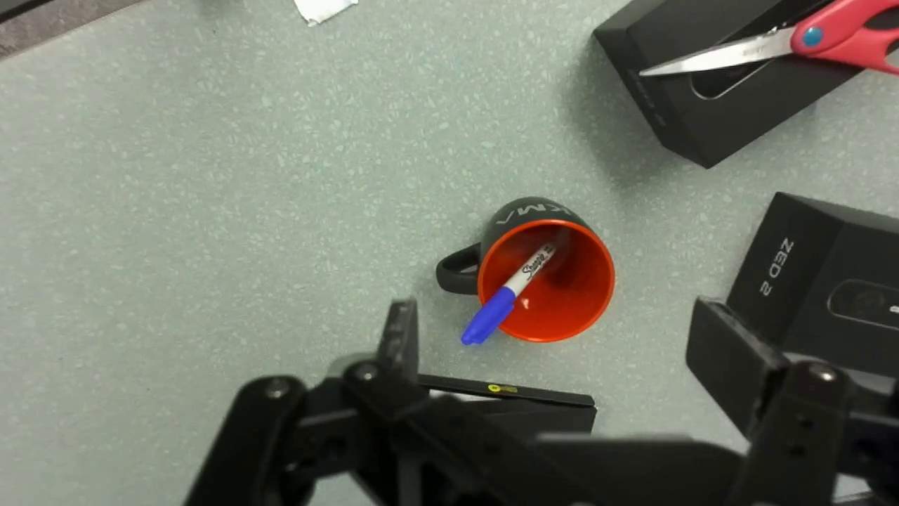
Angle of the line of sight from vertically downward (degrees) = 21
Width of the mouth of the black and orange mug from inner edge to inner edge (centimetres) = 8.6
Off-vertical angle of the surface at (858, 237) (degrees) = 83
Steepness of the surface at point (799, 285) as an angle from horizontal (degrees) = 89
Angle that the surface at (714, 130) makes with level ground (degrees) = 14
